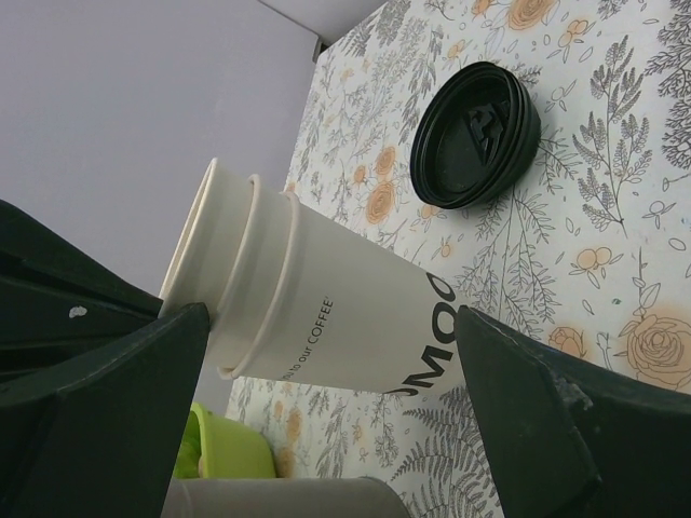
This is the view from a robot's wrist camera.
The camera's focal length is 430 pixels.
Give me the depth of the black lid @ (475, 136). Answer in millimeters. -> 269
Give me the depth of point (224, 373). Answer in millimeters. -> 175
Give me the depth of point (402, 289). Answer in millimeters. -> 184
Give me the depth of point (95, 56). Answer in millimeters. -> 486
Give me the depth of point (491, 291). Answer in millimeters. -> 252
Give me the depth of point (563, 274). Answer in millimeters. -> 218
